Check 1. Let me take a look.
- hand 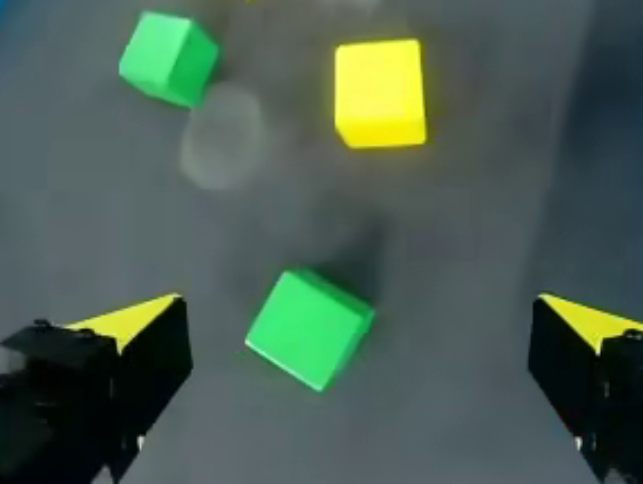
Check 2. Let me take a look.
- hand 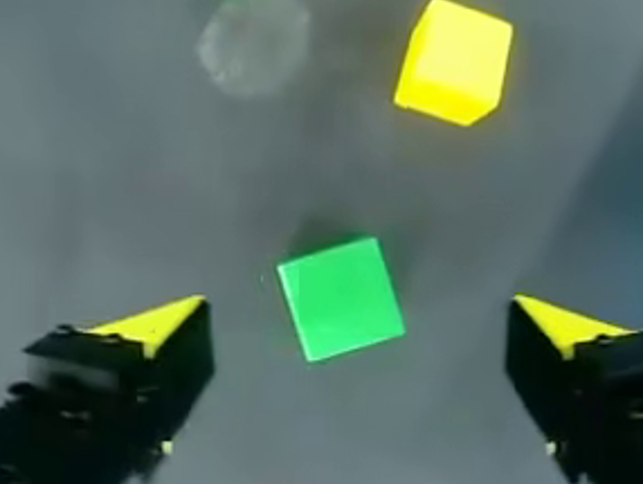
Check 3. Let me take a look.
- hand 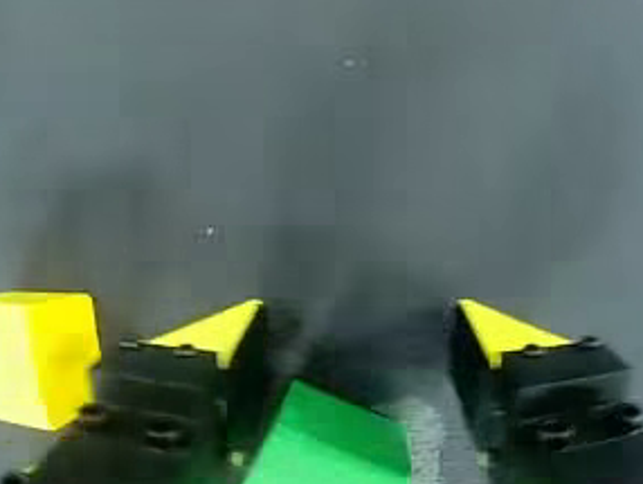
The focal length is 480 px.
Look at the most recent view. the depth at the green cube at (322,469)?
86 millimeters.
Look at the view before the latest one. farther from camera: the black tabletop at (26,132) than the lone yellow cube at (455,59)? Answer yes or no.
Yes.
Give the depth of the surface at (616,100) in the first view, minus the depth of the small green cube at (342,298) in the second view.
27 millimeters.
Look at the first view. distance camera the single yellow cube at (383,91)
152 millimeters.
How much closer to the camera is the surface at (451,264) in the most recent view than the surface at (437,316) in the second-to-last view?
55 millimeters.
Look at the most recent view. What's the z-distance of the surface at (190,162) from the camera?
115 millimeters.
